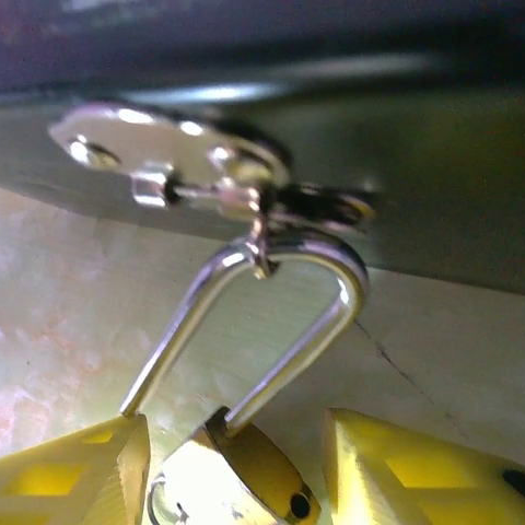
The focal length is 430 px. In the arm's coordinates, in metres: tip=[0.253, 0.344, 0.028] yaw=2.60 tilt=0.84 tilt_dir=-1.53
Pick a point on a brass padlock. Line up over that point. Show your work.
Brass padlock: pixel (230, 482)
Spot straight below the gripper: (235, 430)
Error right in the image ≈ 0.003 m
Error up in the image ≈ -0.010 m
Image right, in the arm's axes = (cos(yaw), sin(yaw)) = (cos(2.60), sin(2.60)) = (-0.857, 0.516)
Image up, in the arm's axes = (-sin(yaw), cos(yaw)) = (-0.516, -0.857)
Move = error right · image right + error up · image up = 0.003 · (-0.857, 0.516) + (-0.010) · (-0.516, -0.857) = (0.003, 0.010) m
New position = tip + move = (0.253, 0.344) + (0.003, 0.010) = (0.256, 0.354) m
Distance to move = √(0.003² + 0.010²) = 0.010 m
Lined up already (within 0.02 m)? 0.010 < 0.02, so yes
